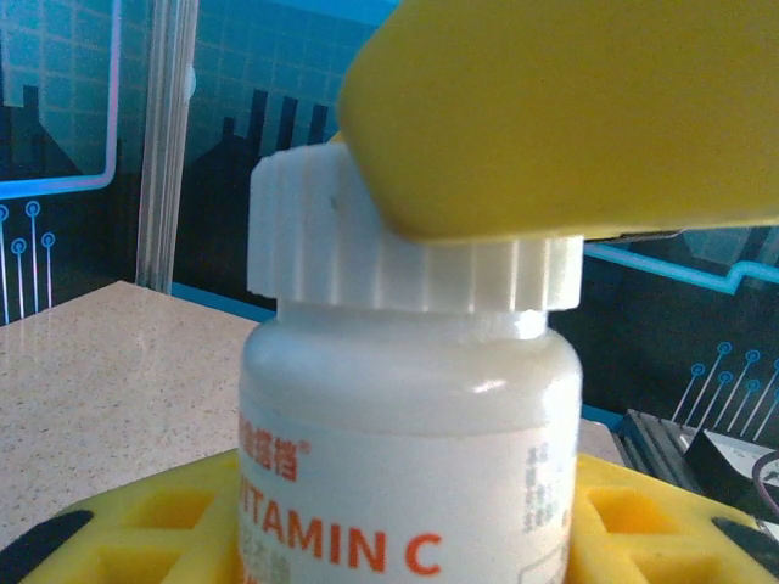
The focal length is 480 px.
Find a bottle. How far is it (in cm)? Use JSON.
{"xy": [402, 414], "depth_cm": 4.5}
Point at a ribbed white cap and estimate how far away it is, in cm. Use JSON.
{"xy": [366, 243], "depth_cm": 4.6}
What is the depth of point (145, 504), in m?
0.07
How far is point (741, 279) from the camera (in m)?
0.59
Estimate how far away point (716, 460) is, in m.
0.52
